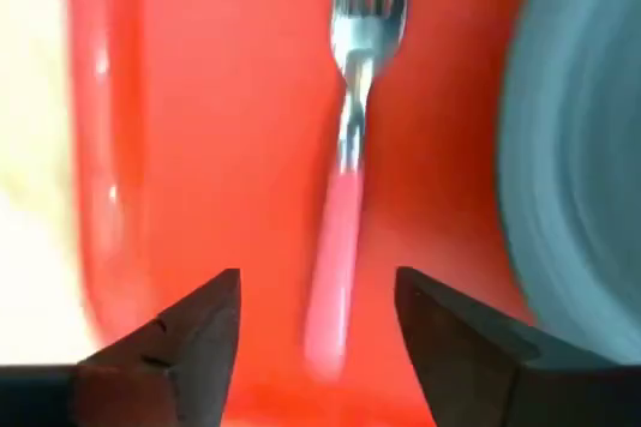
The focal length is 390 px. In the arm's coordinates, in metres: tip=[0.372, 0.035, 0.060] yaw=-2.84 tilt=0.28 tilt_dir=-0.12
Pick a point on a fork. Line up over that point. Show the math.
Fork: at (341, 192)
Going straight down, the gripper lands at: (345, 230)
Gap right in the image ≈ -0.002 m
Gap up in the image ≈ 0.016 m
Image right, in the arm's axes = (cos(yaw), sin(yaw)) = (cos(-2.84), sin(-2.84)) = (-0.955, -0.297)
Image up, in the arm's axes = (-sin(yaw), cos(yaw)) = (0.297, -0.955)
Move = gap right × image right + gap up × image up = -0.002 × (-0.955, -0.297) + 0.016 × (0.297, -0.955) = (0.007, -0.015) m
Goal = tip + move = (0.372, 0.035) + (0.007, -0.015) = (0.379, 0.020) m
Length of the move = √(0.007² + (-0.015)²) = 0.017 m
Lined up already (within 0.02 m)? 0.017 < 0.02, so yes
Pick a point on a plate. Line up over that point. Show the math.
Plate: at (585, 180)
Going straight down, the gripper lands at: (345, 230)
Gap right in the image ≈ 0.081 m
Gap up in the image ≈ 0.026 m
Image right, in the arm's axes = (cos(yaw), sin(yaw)) = (cos(-2.84), sin(-2.84)) = (-0.955, -0.297)
Image up, in the arm's axes = (-sin(yaw), cos(yaw)) = (0.297, -0.955)
Move = gap right × image right + gap up × image up = 0.081 × (-0.955, -0.297) + 0.026 × (0.297, -0.955) = (-0.070, -0.049) m
Goal = tip + move = (0.372, 0.035) + (-0.070, -0.049) = (0.302, -0.014) m
Length of the move = √((-0.070)² + (-0.049)²) = 0.085 m
Lined up already (within 0.02 m)? 0.085 ≥ 0.02, so no
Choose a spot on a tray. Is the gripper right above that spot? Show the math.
Tray: at (201, 132)
Going straight down, the gripper lands at: (345, 230)
Gap right in the image ≈ -0.064 m
Gap up in the image ≈ 0.040 m
Image right, in the arm's axes = (cos(yaw), sin(yaw)) = (cos(-2.84), sin(-2.84)) = (-0.955, -0.297)
Image up, in the arm's axes = (-sin(yaw), cos(yaw)) = (0.297, -0.955)
Move = gap right × image right + gap up × image up = -0.064 × (-0.955, -0.297) + 0.040 × (0.297, -0.955) = (0.073, -0.019) m
Goal = tip + move = (0.372, 0.035) + (0.073, -0.019) = (0.445, 0.016) m
Length of the move = √(0.073² + (-0.019)²) = 0.075 m
Lined up (within 0.02 m)? 0.075 ≥ 0.02, so no
